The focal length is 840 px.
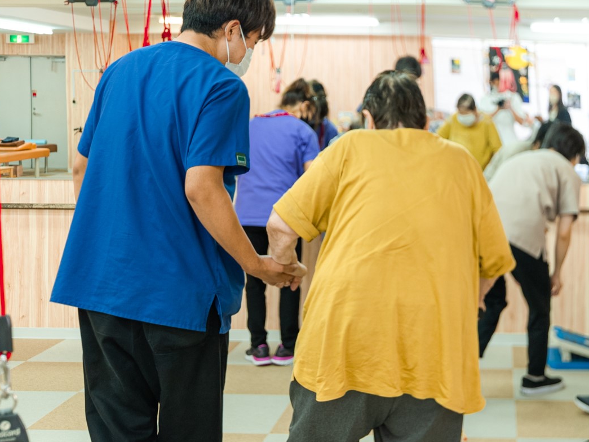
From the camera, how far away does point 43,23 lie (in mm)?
5229

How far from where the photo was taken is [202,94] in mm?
1714

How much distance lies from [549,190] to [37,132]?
3123 mm

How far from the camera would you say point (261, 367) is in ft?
15.4

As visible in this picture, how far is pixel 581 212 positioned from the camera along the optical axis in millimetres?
5118

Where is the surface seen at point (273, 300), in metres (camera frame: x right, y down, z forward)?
(-0.13, 0.50, 5.28)

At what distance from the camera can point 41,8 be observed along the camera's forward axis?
17.2 ft

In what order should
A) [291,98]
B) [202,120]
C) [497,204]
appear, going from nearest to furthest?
[202,120], [497,204], [291,98]

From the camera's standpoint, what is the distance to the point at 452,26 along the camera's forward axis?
5.14 meters

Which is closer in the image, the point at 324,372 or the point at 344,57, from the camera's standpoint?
the point at 324,372

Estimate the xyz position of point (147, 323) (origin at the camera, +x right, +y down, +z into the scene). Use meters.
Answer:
(-0.31, 0.21, 1.74)

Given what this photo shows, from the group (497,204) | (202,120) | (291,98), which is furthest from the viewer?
(291,98)

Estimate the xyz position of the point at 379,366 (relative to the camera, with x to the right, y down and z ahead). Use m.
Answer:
(0.18, 0.31, 1.80)

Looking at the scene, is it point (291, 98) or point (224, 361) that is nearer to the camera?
point (224, 361)

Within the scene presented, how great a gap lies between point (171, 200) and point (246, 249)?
0.19 meters

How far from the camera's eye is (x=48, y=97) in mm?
5201

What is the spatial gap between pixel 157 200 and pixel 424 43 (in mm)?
3740

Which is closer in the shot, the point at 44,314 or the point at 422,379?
the point at 422,379

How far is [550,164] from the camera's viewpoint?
12.6 ft

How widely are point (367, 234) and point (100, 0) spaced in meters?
3.92

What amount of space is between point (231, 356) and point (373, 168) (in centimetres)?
330

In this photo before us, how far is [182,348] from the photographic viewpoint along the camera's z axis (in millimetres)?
1746

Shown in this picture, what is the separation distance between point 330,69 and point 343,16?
1.09ft
